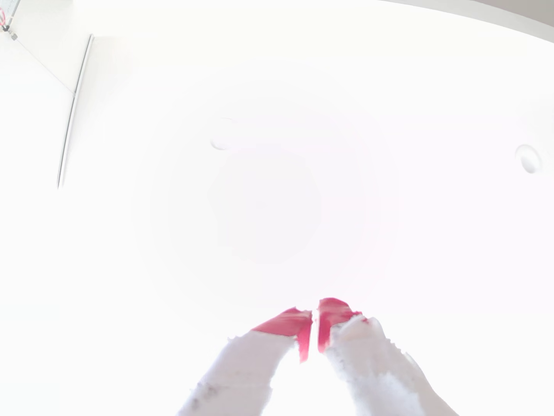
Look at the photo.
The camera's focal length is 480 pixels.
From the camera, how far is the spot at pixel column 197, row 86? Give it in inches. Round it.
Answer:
19 inches
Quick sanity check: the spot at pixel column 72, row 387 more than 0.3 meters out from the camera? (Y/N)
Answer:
Y
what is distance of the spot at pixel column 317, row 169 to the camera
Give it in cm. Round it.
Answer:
48 centimeters
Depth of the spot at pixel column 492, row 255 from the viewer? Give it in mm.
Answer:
483 millimeters
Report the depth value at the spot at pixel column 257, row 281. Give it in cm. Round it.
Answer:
47 centimeters
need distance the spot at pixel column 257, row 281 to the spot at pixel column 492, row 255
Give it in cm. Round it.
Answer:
26 centimeters
